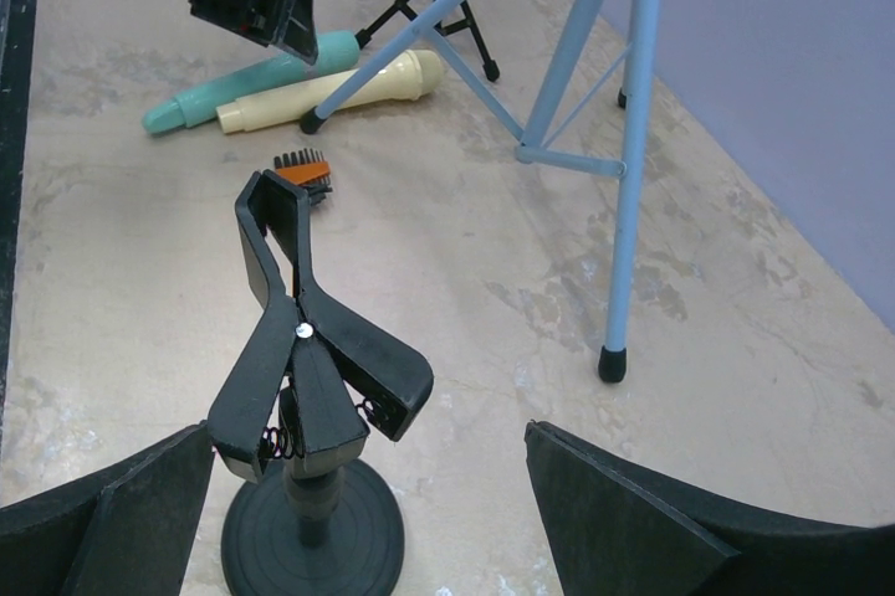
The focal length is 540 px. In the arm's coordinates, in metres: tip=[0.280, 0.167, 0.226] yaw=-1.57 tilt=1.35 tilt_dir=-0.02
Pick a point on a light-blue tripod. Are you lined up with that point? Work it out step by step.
Light-blue tripod: at (622, 168)
Where the gripper would land, going straight down: (368, 437)
Offset right in the image ~ 0.177 m
Offset up in the image ~ 0.221 m
Image right, in the arm's axes = (cos(yaw), sin(yaw)) = (cos(-1.57), sin(-1.57)) = (0.001, -1.000)
Image up, in the arm's axes = (-sin(yaw), cos(yaw)) = (1.000, 0.001)
Move = offset right * image right + offset up * image up = 0.177 * (0.001, -1.000) + 0.221 * (1.000, 0.001) = (0.221, -0.177) m
Target = tip + move = (0.280, 0.167) + (0.221, -0.177) = (0.501, -0.010) m
Distance to move = sqrt(0.221**2 + (-0.177)**2) = 0.283 m
Lined up (within 0.02 m)? 0.283 >= 0.02, so no
